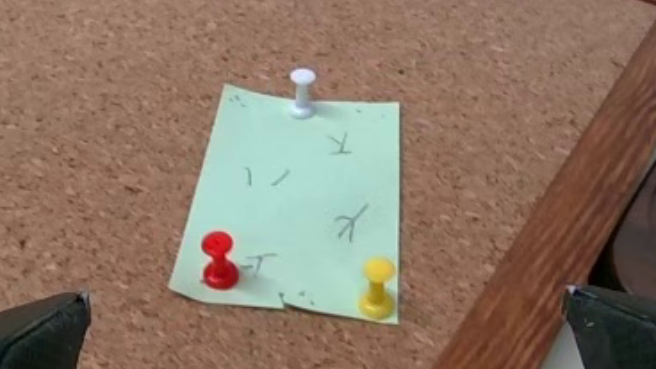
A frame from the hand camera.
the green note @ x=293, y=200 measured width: 51 millimeters
